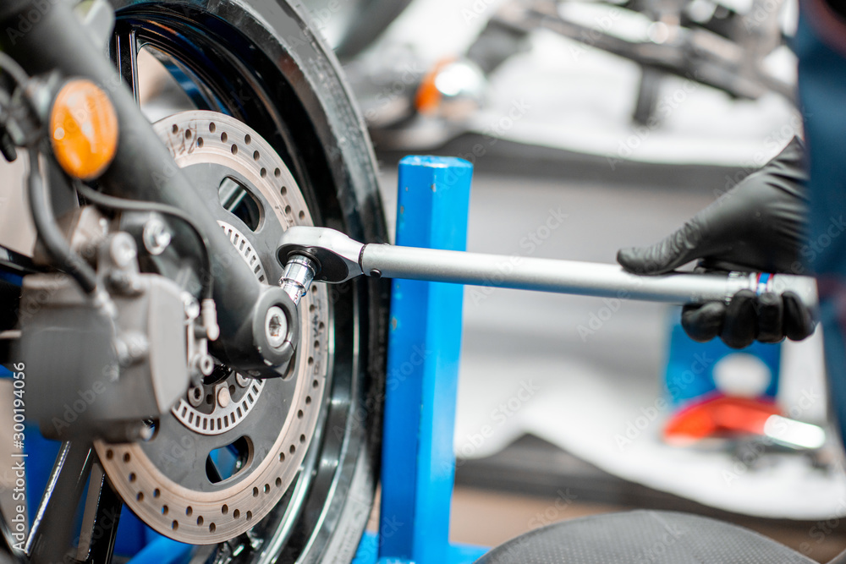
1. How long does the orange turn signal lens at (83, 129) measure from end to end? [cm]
5.4 cm
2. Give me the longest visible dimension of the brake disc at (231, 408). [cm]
29.3 cm
